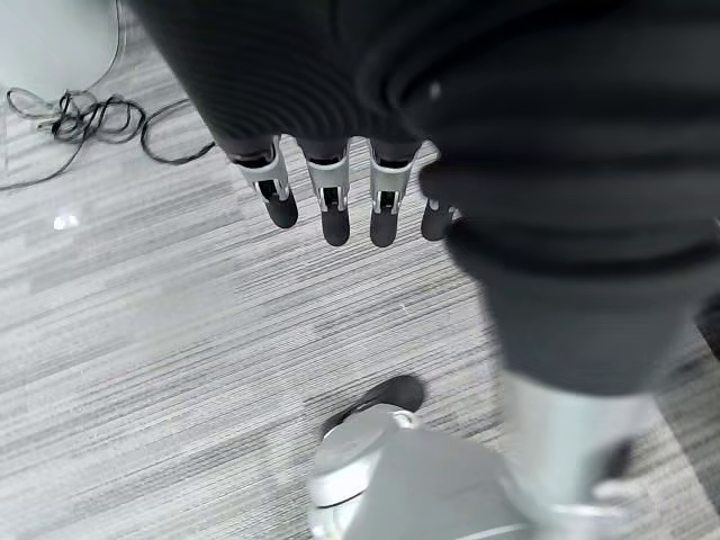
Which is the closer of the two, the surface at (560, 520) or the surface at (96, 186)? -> The surface at (560, 520)
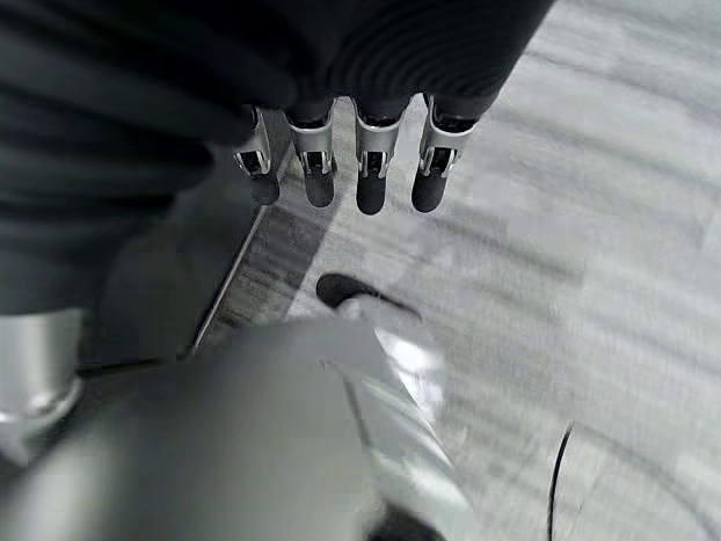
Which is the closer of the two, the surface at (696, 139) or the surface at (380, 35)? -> The surface at (380, 35)
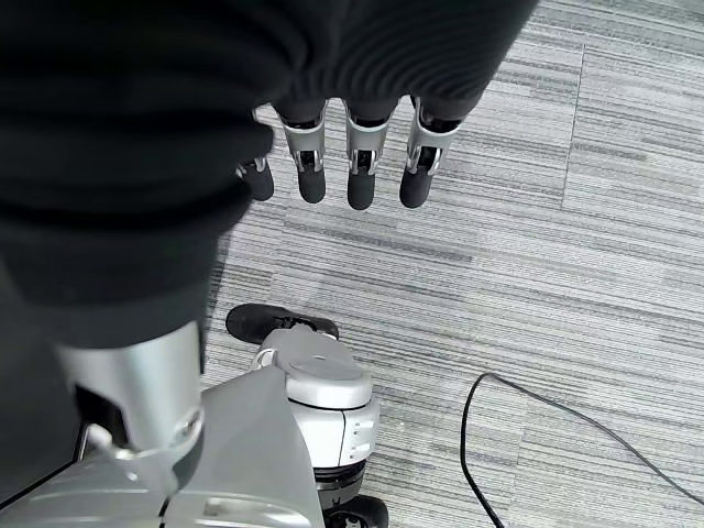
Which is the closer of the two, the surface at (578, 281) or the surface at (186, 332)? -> The surface at (186, 332)
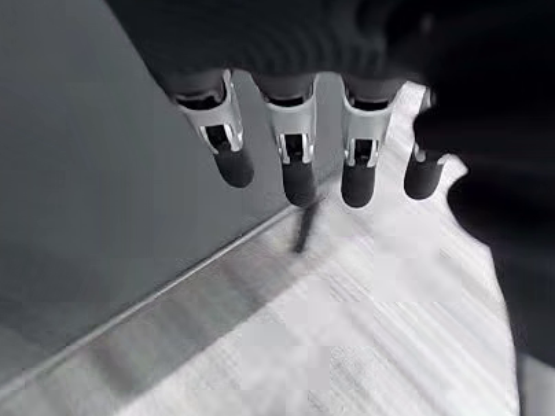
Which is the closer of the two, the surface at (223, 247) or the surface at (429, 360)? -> The surface at (223, 247)
